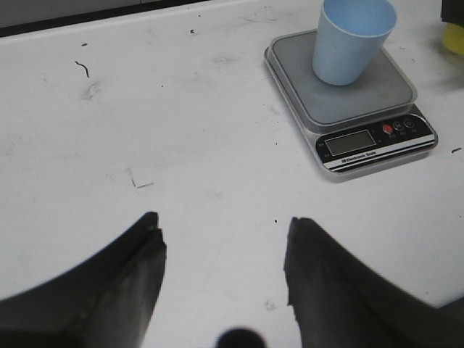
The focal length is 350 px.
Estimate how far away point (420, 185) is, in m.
0.398
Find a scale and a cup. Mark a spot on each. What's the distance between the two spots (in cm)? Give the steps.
Scale: pixel (365, 127), depth ≈ 40.8 cm
Cup: pixel (355, 27), depth ≈ 40.5 cm
Offset in the image plane ≈ 11.3 cm
Depth offset = 40.8 - 40.5 = 0.3 cm
Straight-line distance = √(offset in the image plane² + depth offset²) = √(11.3² + 0.3²) = 11.3 cm
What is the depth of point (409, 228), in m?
0.370
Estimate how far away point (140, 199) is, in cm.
37.2
